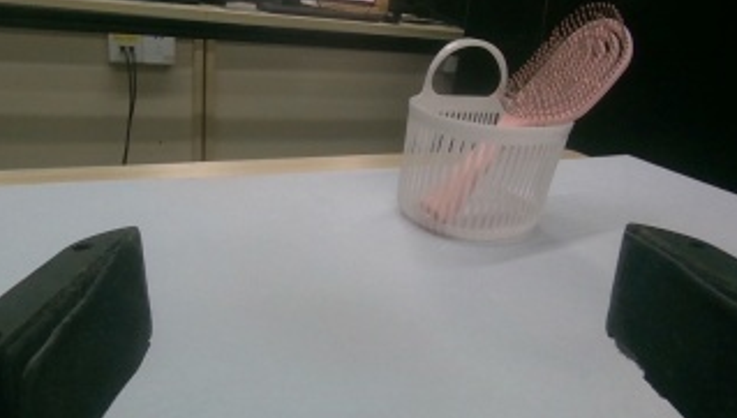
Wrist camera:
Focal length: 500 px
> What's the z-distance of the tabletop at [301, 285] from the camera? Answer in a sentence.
The z-distance from the camera to the tabletop at [301, 285] is 30.7 cm.
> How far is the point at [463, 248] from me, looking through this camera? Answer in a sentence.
Looking through the camera, the point at [463, 248] is about 38.6 cm away.
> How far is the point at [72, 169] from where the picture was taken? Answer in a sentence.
The camera is separated from the point at [72, 169] by 46.1 cm.
